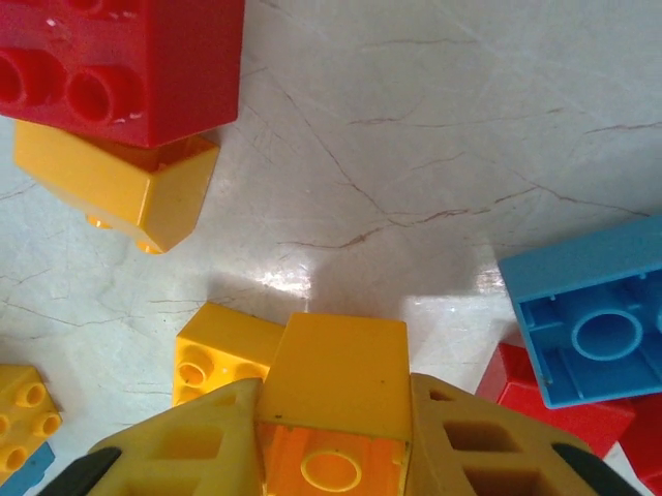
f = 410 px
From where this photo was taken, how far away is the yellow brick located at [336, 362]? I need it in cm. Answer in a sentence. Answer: The yellow brick located at [336, 362] sits 8.9 cm from the camera.
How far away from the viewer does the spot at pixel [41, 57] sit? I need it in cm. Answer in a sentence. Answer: The spot at pixel [41, 57] sits 6.7 cm from the camera.
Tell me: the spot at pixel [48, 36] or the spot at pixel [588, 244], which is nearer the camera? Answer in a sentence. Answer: In this photo, of the spot at pixel [48, 36] and the spot at pixel [588, 244], the one closer to the camera is the spot at pixel [48, 36].
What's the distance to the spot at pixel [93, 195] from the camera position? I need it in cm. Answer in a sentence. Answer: The estimated depth of the spot at pixel [93, 195] from the camera is 8.5 cm.
